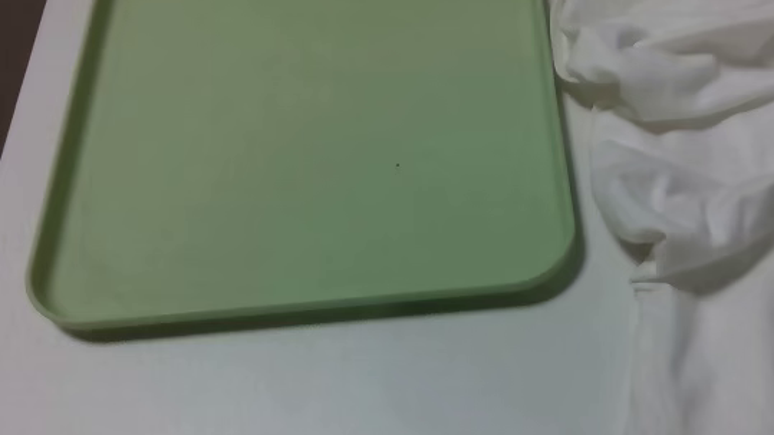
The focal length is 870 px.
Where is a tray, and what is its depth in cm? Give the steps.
Pixel: (302, 135)
Opposite edges: (61, 143), (562, 143)
Span in the image = 562 - 61 = 501 px
Real span ≈ 27.1 cm
Depth = focal length * real span / span in the image = 870 * 27.1 / 501 = 47.1 cm
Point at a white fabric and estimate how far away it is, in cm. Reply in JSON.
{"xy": [751, 82], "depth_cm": 45.9}
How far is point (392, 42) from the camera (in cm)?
50.1
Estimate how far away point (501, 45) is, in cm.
49.2
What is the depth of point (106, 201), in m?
0.458
